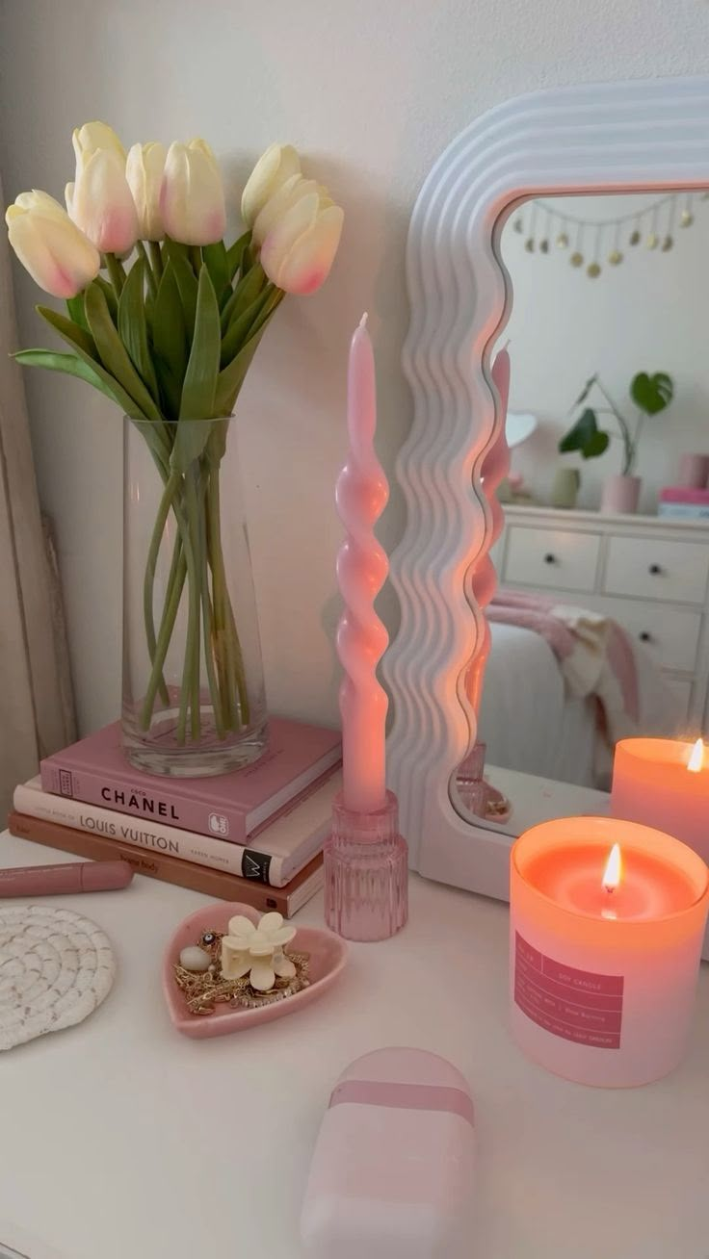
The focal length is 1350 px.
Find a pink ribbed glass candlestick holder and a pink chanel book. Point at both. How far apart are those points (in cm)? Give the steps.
Pink ribbed glass candlestick holder: at (365, 873), depth ~ 64.7 cm
Pink chanel book: at (196, 796), depth ~ 69.8 cm
Offset in the image plane ~ 9.2 cm
Depth offset = 69.8 - 64.7 = 5.1 cm
Distance = sqrt(offset in the image plane**2 + depth offset**2) = sqrt(9.2**2 + 5.1**2) = 10.5 cm
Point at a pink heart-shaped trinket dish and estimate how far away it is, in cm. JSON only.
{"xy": [243, 1016], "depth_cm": 58.9}
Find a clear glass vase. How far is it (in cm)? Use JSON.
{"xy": [188, 603], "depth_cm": 71.0}
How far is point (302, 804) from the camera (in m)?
0.72
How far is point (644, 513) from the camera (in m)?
0.64
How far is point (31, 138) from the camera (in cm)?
79.6
